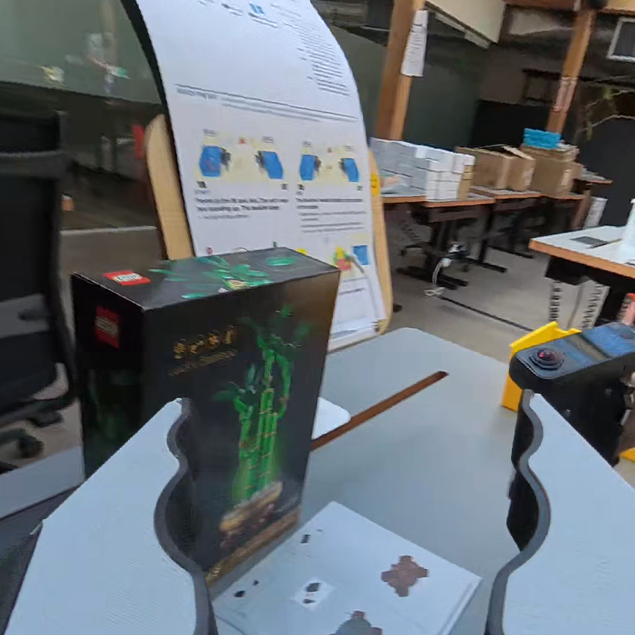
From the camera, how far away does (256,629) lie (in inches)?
16.09

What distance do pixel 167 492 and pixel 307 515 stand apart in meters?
0.491

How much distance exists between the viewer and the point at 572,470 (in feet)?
0.312

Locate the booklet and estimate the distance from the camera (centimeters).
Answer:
(342, 609), 43.7 centimeters

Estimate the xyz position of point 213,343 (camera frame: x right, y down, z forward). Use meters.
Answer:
(-0.063, 0.022, 0.362)

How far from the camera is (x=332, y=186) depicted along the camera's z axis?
0.683 m

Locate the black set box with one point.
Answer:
[205,393]

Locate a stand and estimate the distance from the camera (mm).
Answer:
(255, 67), 612 mm

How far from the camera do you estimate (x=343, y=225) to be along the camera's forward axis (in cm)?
69.9

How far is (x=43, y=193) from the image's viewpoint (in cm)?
128.2

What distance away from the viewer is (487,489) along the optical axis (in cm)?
64.5

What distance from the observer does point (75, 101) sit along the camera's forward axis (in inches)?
179.24

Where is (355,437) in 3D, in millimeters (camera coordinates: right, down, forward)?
(52, 166, 722)

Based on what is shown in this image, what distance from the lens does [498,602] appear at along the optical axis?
0.068 metres
